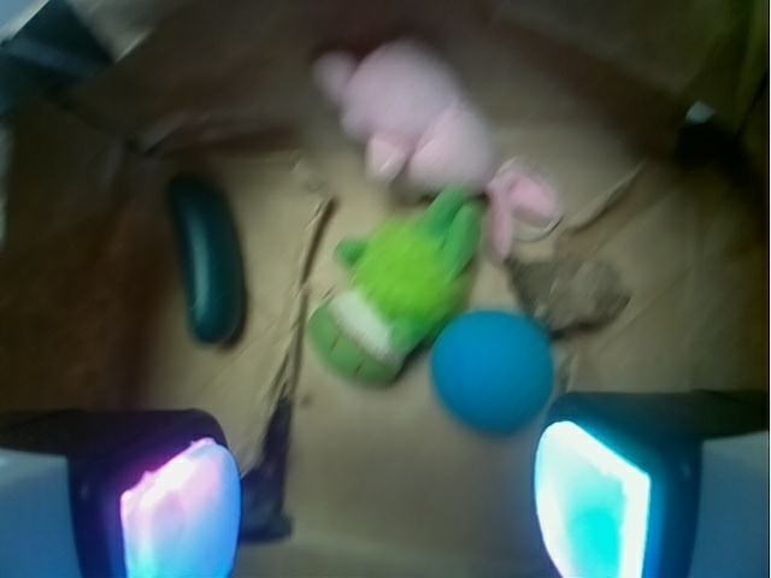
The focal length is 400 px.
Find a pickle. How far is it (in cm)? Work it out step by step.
Pixel: (206, 260)
Endpoints: (195, 175), (224, 343)
Apparent span = √((224 − 195)² + (343 − 175)²) = 170 px
True span ≈ 7.3 cm
Depth = focal length × true span / apparent span = 400 × 7.3 / 170 = 17.2 cm
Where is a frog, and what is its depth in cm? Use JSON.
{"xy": [396, 285], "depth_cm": 13.5}
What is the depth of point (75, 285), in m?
0.17
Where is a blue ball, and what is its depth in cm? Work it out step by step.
Pixel: (492, 369)
Endpoints: (492, 311), (492, 435)
Apparent span = 435 − 311 = 124 px
True span ≈ 4.0 cm
Depth = focal length × true span / apparent span = 400 × 4.0 / 124 = 12.9 cm
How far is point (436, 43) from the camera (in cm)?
13.7
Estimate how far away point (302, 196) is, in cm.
17.3
